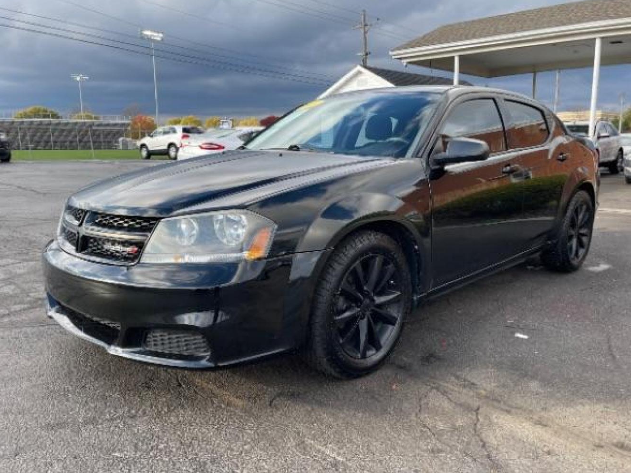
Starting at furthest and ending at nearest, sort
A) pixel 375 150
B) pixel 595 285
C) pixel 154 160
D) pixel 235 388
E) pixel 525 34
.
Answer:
1. pixel 154 160
2. pixel 525 34
3. pixel 595 285
4. pixel 375 150
5. pixel 235 388

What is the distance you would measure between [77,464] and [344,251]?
1456mm

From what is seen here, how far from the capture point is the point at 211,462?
2152 millimetres

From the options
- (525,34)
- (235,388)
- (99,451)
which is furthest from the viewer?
(525,34)

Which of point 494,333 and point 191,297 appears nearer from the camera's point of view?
point 191,297

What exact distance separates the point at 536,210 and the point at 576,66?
2171 centimetres

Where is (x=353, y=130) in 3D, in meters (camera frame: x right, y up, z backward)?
(0.25, 0.70, -3.57)

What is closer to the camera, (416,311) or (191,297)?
(191,297)

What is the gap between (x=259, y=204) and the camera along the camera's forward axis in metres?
2.41

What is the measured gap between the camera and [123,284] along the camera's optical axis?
2327 mm

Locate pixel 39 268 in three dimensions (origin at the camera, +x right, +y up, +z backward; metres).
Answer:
(-2.52, -0.29, -4.97)

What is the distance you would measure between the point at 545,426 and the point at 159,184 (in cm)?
219

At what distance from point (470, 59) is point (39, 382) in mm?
20088

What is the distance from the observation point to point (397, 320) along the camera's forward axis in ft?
9.82

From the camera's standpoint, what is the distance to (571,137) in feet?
15.8

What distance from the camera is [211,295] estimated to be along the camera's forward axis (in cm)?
225

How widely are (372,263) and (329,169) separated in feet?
1.78

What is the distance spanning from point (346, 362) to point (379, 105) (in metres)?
1.83

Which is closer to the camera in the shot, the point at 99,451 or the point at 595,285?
the point at 99,451

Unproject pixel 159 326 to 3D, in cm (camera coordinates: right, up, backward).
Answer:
(-67, -39, -233)

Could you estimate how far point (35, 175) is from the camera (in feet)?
51.0

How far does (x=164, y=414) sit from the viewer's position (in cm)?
250

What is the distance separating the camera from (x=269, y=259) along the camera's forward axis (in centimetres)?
234
